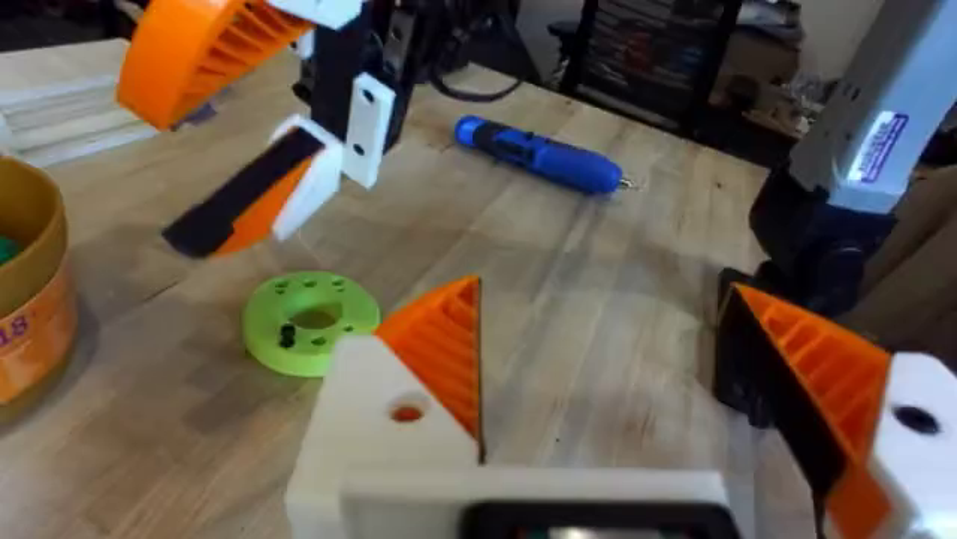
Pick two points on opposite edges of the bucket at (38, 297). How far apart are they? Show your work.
Actual span ≈ 12.0 cm
Opposite edges: (38, 171), (38, 399)
Span in the image = 399 - 171 = 228 px
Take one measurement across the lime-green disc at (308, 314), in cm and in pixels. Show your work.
Actual span ≈ 8.8 cm
Opposite edges: (259, 360), (349, 278)
Span in the image = √((349 - 259)² + (360 - 278)²) = 122 px
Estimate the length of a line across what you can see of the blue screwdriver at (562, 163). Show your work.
Actual span ≈ 24.0 cm
Opposite edges: (457, 128), (631, 186)
Span in the image = √((631 - 457)² + (186 - 128)²) = 183 px
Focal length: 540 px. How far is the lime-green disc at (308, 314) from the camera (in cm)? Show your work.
Distance from the camera = focal length × actual span / span in the image = 540 × 8.8 / 122 = 39.0 cm
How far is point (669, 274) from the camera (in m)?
0.55
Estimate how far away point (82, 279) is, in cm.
37.3
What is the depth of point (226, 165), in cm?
53.0
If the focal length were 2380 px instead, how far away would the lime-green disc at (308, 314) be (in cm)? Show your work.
Distance from the camera = focal length × actual span / span in the image = 2380 × 8.8 / 122 = 171.7 cm
